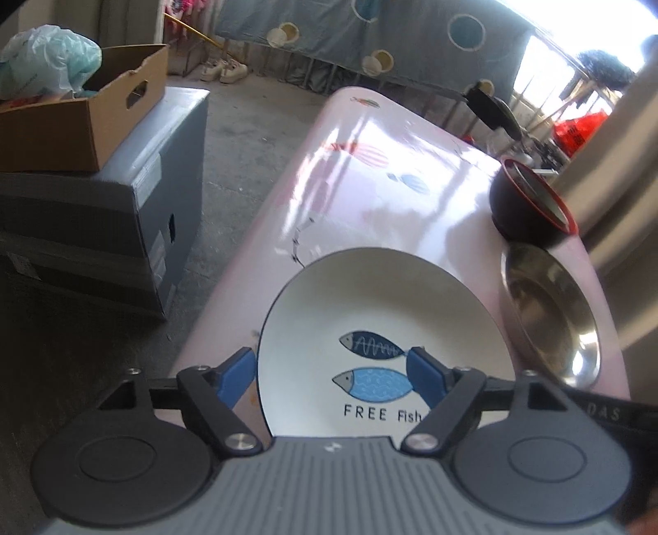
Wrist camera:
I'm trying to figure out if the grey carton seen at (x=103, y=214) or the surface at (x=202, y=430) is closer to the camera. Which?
The surface at (x=202, y=430) sits closer.
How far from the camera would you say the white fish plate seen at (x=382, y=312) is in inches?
Looks like 7.8 inches.
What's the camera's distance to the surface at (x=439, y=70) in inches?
It's 51.7 inches away.
